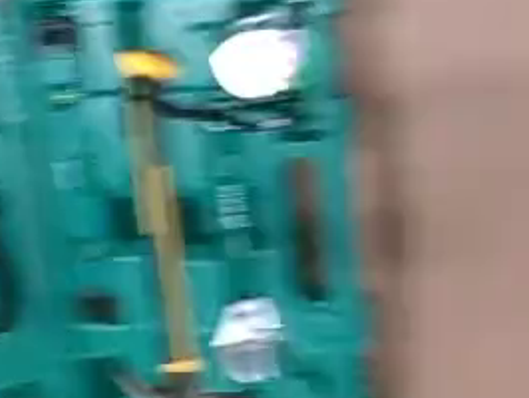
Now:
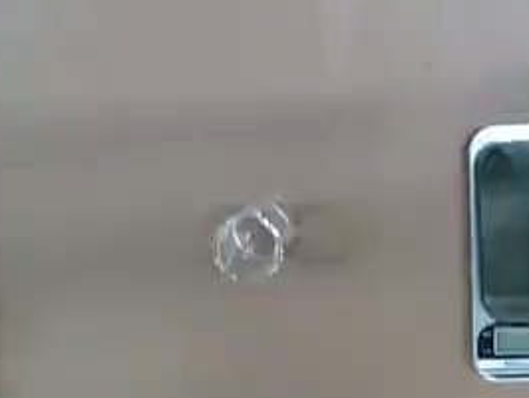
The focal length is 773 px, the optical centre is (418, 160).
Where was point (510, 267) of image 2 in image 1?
out of view
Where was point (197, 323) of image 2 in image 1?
out of view
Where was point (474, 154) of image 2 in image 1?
out of view
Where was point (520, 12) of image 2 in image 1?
out of view
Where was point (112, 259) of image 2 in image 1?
out of view
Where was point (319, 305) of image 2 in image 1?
out of view
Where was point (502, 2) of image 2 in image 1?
out of view
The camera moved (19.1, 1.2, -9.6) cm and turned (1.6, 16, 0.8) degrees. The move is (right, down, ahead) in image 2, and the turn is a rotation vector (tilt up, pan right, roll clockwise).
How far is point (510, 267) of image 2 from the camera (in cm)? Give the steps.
Match in image 1: out of view, so can't triangulate
Depth by eye ~ 59.1 cm
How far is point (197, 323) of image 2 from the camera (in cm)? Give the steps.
Match in image 1: out of view, so can't triangulate
Depth by eye ~ 62.1 cm
